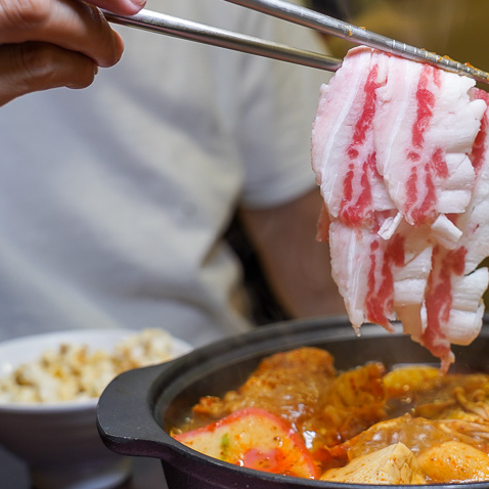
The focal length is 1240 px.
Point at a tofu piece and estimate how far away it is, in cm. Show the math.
Pixel: (380, 469)
Opposite edges: (322, 475), (414, 464)
Apparent size = √((414 - 322)² + (475 - 464)²) = 93 px
True size ≈ 3.2 cm
Distance = focal length · true size / apparent size = 1240 · 3.2 / 93 = 42.7 cm
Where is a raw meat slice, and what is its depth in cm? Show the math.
Pixel: (410, 194)
Opposite edges: (392, 56), (444, 369)
Apparent size = √((444 - 392)² + (369 - 56)²) = 317 px
True size ≈ 12.1 cm
Distance = focal length · true size / apparent size = 1240 · 12.1 / 317 = 47.3 cm
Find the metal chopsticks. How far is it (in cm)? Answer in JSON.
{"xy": [262, 7], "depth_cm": 41.9}
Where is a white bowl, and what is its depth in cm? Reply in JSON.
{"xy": [44, 425], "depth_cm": 50.4}
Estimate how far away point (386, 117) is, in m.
0.47
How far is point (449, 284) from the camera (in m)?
0.49
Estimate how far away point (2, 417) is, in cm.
50.5
